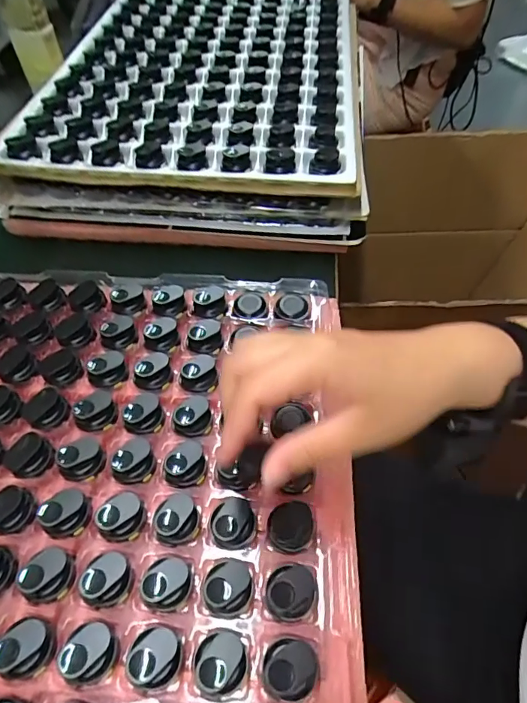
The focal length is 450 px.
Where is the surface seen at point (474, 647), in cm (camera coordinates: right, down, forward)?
(17.4, 24.4, 37.1)

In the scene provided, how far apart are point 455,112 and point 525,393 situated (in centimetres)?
105.4

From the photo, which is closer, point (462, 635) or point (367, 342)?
point (367, 342)

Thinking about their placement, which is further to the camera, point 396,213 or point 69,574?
point 396,213

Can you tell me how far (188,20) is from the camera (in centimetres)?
65.1

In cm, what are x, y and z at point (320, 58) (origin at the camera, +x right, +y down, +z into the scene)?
(6.7, -34.3, 54.5)

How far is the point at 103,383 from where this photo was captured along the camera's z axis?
34.6 cm

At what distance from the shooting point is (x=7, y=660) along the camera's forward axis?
227 millimetres

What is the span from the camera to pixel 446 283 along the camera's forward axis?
1.09 meters

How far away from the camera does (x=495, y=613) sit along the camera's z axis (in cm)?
37.6

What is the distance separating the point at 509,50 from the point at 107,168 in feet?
7.82

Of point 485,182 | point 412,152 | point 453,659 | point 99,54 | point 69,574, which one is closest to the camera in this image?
point 69,574

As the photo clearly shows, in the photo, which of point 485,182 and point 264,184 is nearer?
point 264,184

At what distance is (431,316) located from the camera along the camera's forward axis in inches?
22.65

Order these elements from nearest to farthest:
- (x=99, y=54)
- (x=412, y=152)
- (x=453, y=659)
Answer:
(x=453, y=659) → (x=99, y=54) → (x=412, y=152)

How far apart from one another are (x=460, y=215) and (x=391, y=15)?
0.39 metres

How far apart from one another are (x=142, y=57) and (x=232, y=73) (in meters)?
0.13

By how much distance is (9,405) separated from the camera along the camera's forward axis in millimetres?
328

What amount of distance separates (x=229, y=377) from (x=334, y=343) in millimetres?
61

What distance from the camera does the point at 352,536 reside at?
0.28 meters

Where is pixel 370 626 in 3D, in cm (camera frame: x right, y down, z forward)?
(9.6, 24.9, 40.3)

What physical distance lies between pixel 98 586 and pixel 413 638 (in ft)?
0.94

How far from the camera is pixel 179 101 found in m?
0.49
